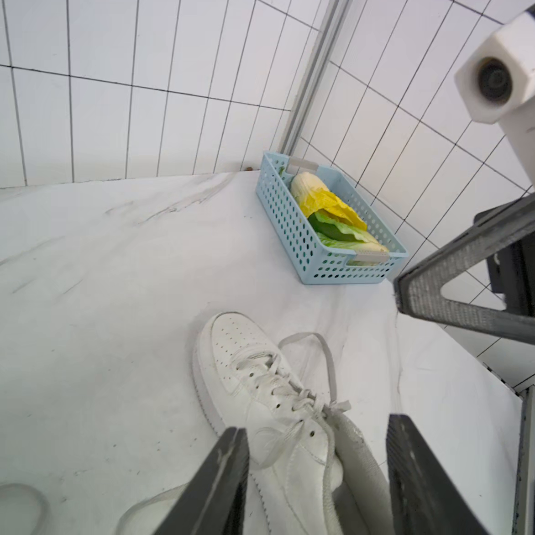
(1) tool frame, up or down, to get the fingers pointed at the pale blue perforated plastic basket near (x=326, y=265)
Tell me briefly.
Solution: It's down in the gripper's frame.
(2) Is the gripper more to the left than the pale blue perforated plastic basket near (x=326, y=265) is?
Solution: yes
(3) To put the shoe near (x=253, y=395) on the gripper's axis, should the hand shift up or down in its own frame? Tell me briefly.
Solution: Move the gripper down.
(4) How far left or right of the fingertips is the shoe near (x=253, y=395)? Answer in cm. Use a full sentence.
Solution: The side-to-side move that centers the gripper on the shoe near (x=253, y=395) is 4.0 cm to the left.
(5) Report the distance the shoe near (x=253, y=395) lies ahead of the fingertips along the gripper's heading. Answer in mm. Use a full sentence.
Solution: The remaining forward travel before the fingers are even with the shoe near (x=253, y=395) is 122 mm.
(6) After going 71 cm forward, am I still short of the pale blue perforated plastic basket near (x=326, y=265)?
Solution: no
